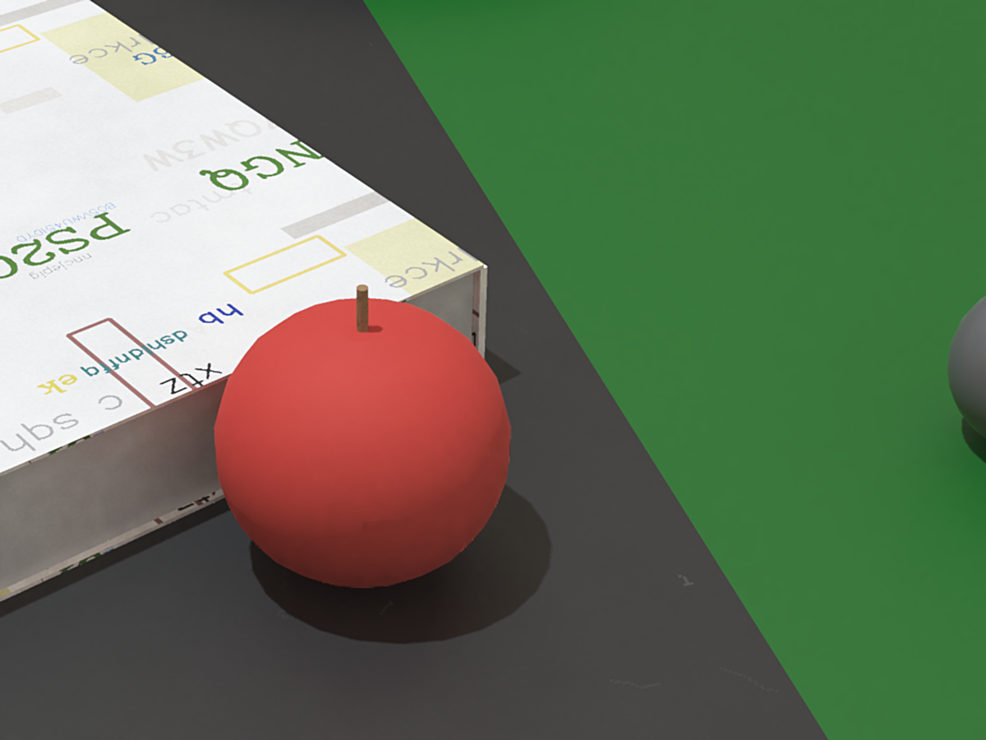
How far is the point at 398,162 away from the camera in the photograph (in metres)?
0.650

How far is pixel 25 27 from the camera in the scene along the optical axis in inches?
25.16

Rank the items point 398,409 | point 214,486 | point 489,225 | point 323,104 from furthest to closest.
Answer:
point 323,104, point 489,225, point 214,486, point 398,409

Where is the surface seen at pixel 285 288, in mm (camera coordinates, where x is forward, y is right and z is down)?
(538, -47, -19)

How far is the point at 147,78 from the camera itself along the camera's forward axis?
61.8cm

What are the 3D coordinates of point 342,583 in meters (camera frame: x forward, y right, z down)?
(0.488, -0.031, 0.044)

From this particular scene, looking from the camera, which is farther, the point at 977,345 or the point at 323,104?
the point at 323,104

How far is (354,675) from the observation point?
0.481 metres

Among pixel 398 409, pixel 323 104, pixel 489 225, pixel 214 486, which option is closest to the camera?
pixel 398 409

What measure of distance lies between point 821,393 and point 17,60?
22.9 centimetres

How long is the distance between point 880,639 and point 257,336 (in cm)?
15.0

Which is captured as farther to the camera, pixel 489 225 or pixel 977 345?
pixel 489 225

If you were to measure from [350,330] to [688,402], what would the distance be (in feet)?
0.367

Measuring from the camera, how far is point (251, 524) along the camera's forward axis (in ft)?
1.588

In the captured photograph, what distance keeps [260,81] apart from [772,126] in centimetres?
14.8

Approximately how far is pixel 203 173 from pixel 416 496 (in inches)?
5.57

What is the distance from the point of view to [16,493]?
0.488m

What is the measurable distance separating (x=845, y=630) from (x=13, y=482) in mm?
176

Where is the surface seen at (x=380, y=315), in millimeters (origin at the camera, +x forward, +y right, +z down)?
(487, -23, -11)

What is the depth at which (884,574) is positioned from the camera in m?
0.513

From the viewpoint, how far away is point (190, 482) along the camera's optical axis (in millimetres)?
521

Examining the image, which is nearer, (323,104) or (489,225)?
(489,225)

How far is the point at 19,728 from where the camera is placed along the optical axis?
466mm
